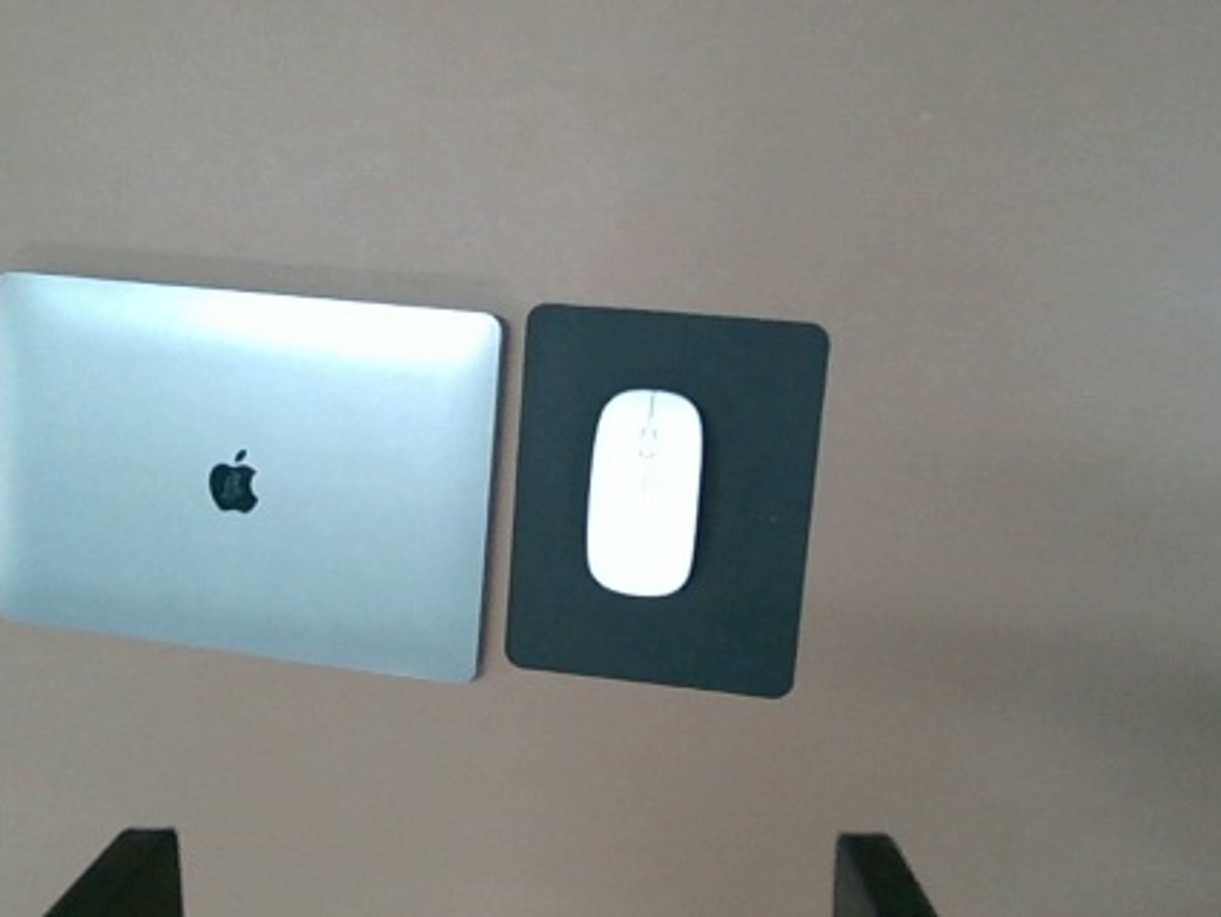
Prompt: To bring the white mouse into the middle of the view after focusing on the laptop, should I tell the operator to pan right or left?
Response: Right

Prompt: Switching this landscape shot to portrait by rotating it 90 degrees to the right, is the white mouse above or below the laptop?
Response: Below

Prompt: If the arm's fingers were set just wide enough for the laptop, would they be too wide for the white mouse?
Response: Yes

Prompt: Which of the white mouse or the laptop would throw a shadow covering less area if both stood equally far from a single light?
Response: The white mouse

